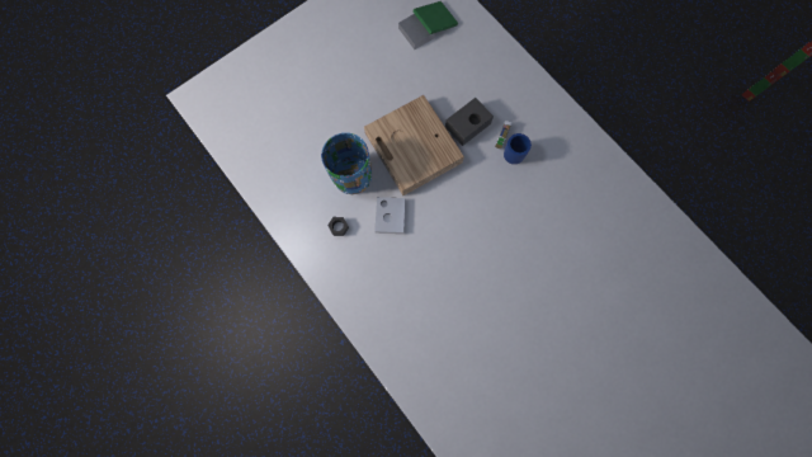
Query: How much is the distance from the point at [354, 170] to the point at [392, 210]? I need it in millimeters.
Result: Roughly 107 mm
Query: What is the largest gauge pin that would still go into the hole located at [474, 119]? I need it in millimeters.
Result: Roughly 23 mm
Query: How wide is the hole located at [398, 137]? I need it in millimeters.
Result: Roughly 29 mm
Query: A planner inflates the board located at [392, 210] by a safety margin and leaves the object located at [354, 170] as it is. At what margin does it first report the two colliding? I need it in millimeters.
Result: Roughly 28 mm
